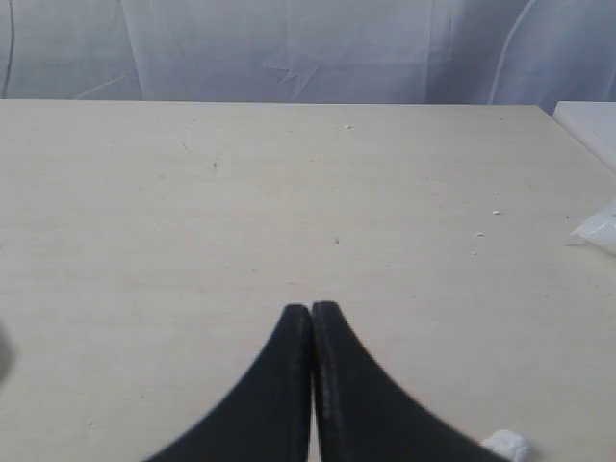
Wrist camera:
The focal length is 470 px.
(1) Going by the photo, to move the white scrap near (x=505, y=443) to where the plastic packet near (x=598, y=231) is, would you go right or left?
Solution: Right.
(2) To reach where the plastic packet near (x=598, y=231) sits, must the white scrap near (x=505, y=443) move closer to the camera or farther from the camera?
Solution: Farther.
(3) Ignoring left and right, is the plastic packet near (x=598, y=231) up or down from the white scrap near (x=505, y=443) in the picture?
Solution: Up.
